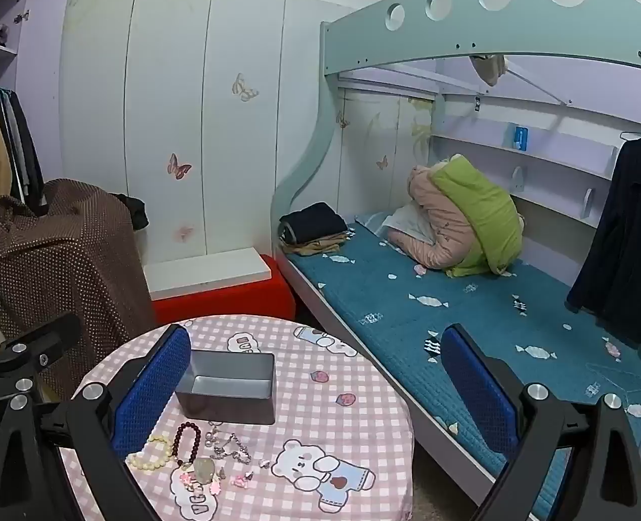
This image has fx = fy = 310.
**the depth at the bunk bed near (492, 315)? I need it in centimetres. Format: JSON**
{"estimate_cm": 111.6}

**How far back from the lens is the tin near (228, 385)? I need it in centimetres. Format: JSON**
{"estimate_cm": 47.9}

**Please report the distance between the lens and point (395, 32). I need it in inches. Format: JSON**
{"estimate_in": 35.9}

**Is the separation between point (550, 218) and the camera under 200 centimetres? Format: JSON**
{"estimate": true}

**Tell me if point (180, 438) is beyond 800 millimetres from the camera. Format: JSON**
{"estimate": false}

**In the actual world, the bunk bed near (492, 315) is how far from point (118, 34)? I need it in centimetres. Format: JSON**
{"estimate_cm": 210.5}

